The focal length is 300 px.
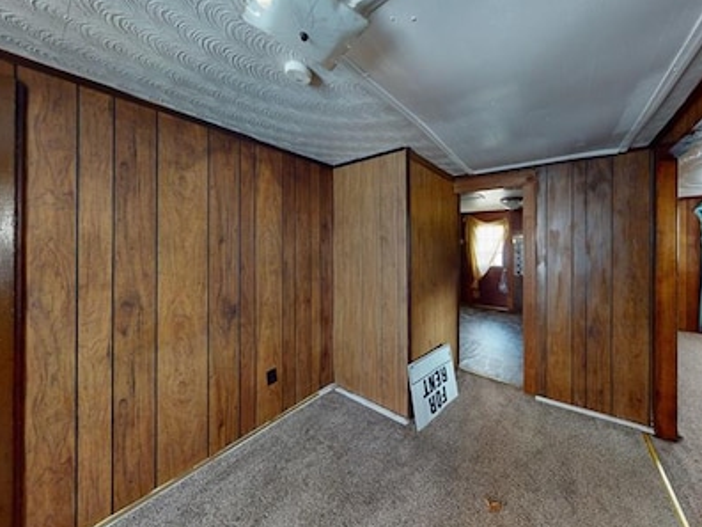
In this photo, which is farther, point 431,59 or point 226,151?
point 226,151

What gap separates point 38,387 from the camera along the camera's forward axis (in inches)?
65.7

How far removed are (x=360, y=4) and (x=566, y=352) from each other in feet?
8.37

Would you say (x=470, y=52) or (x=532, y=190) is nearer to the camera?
(x=470, y=52)

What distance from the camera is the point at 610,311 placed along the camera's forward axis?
1.82 meters

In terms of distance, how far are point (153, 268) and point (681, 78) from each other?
2.74m

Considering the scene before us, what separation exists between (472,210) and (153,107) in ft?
15.8

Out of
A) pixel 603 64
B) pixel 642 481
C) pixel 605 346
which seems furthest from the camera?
pixel 605 346

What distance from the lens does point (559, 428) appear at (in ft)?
6.05

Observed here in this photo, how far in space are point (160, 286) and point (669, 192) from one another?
126 inches

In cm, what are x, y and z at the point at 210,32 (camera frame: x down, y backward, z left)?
(-82, -115, 44)

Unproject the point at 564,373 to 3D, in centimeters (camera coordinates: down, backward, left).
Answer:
(87, -207, -174)

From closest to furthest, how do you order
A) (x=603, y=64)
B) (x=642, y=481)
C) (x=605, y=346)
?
(x=603, y=64) → (x=642, y=481) → (x=605, y=346)

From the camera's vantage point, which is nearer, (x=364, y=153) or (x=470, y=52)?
(x=470, y=52)

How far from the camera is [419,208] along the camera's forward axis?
2.29 m

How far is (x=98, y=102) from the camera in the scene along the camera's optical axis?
1.71 metres

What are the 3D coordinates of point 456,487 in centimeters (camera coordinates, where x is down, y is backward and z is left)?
(118, -157, -62)

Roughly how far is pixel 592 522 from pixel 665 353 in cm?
122

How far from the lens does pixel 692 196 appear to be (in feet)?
9.93

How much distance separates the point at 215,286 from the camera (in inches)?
84.5

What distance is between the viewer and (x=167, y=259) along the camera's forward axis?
6.43ft

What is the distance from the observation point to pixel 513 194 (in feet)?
11.4

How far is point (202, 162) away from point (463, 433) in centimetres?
241
